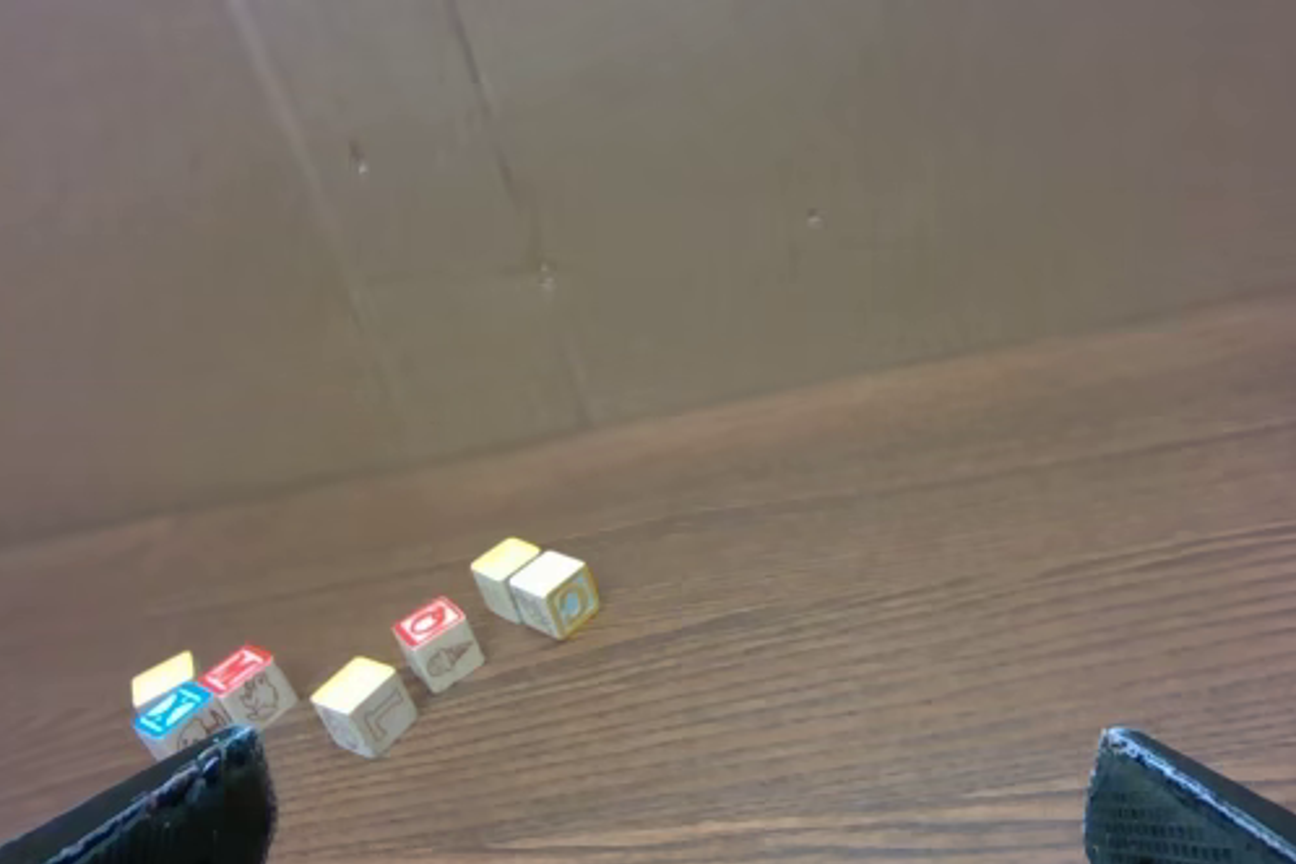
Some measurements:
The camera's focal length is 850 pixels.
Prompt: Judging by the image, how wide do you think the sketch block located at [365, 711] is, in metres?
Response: About 0.042 m, judging by the image.

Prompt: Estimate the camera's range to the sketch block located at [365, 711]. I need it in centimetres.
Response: 38.1 cm or so.

